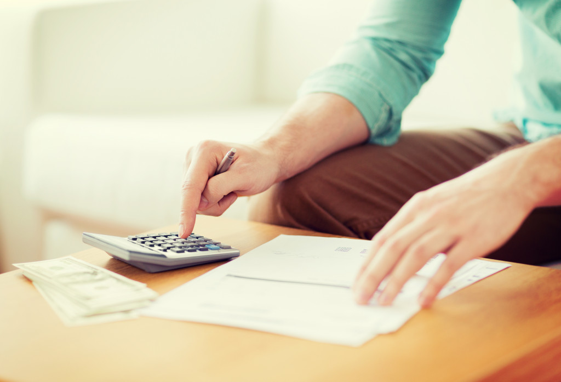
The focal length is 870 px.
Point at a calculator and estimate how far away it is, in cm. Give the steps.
Pixel: (161, 250)
Endpoints: (82, 240), (239, 255)
Span in pixels = sqrt((239 - 82)^2 + (255 - 240)^2) = 158 px
True span: about 13.8 cm
Depth = focal length * true span / span in pixels = 870 * 13.8 / 158 = 76.0 cm
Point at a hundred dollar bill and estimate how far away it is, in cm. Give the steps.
Pixel: (88, 284)
Endpoints: (14, 264), (154, 297)
Span in pixels = sqrt((154 - 14)^2 + (297 - 264)^2) = 144 px
True span: about 11.6 cm
Depth = focal length * true span / span in pixels = 870 * 11.6 / 144 = 70.1 cm
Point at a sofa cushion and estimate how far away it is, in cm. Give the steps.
Pixel: (122, 163)
Endpoints: (24, 183), (278, 118)
Span in pixels = sqrt((278 - 24)^2 + (183 - 118)^2) = 262 px
True span: about 43.2 cm
Depth = focal length * true span / span in pixels = 870 * 43.2 / 262 = 143.5 cm
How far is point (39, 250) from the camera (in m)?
1.597
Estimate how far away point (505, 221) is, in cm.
67.2
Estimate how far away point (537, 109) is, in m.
1.113
